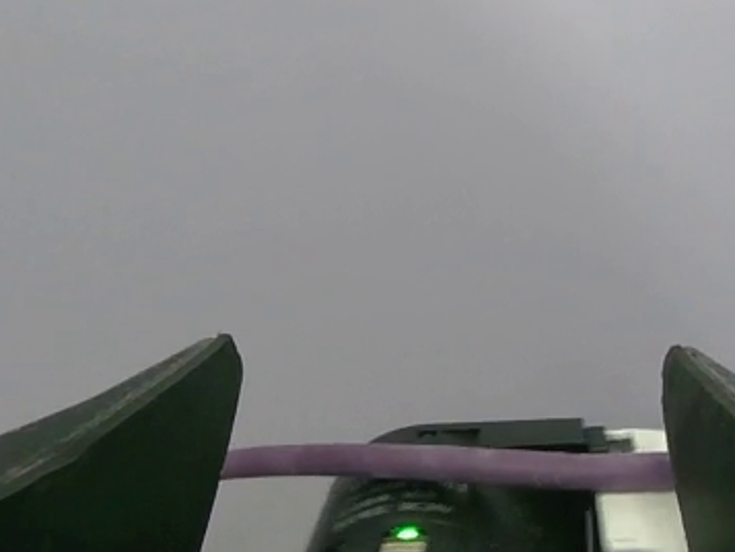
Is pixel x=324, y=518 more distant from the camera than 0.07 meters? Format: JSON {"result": true}
